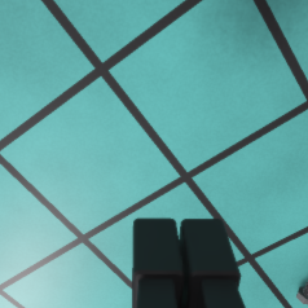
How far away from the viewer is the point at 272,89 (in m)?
0.114

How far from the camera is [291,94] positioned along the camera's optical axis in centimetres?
11.5

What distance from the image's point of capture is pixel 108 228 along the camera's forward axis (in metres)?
0.136

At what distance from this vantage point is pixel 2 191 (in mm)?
127

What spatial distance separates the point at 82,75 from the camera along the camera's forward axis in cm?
11.0

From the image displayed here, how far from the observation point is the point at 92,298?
153 millimetres

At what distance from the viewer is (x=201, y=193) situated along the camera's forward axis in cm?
13.1

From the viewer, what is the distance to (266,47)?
10.9 cm

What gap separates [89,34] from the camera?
0.105 m

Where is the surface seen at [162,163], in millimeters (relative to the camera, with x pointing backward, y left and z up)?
(-125, -3, -3)
